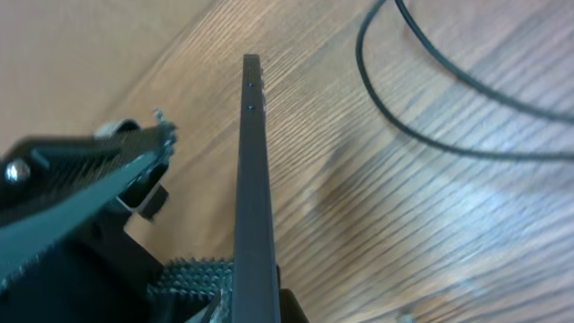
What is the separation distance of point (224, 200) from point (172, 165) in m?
0.090

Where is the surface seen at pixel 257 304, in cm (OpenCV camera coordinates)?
(-0.6, 2.6, 6.5)

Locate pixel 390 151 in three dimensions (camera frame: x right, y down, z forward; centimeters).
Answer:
(7.9, -0.7, 28.3)

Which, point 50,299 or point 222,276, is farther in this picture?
point 222,276

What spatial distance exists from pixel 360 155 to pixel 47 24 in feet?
1.168

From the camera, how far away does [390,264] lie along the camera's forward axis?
0.262 meters

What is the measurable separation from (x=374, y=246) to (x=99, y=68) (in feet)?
1.277

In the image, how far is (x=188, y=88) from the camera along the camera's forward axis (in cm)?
41.7

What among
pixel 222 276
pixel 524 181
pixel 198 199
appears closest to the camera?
pixel 222 276

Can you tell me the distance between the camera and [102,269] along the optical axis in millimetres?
162

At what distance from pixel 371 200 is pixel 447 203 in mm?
53

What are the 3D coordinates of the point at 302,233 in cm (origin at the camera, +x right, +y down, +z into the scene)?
(1.3, 6.0, 30.1)

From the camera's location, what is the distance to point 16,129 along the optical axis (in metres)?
0.457

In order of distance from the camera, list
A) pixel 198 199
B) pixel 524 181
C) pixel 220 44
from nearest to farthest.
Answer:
1. pixel 524 181
2. pixel 198 199
3. pixel 220 44

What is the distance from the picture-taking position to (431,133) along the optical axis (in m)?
0.272

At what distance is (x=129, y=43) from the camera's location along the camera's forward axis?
43.3 centimetres

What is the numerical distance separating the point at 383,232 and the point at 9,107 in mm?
461

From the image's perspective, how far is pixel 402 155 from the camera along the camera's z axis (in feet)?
0.912

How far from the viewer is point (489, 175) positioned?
0.247 metres

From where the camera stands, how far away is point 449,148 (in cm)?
26.4

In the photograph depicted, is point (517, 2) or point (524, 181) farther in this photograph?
point (517, 2)

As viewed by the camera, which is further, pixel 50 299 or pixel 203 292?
pixel 203 292
